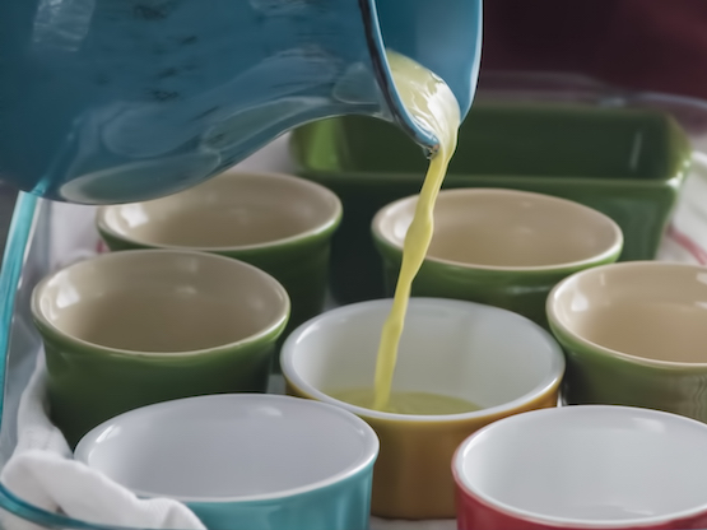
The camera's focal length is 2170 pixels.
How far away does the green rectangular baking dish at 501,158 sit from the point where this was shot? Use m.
0.947 meters
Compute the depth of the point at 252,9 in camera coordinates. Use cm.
60.4 centimeters
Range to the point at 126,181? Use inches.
24.9 inches
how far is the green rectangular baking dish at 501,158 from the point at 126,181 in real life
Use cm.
33.6 centimeters
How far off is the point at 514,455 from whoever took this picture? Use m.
0.702 meters
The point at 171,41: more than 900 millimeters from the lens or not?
no
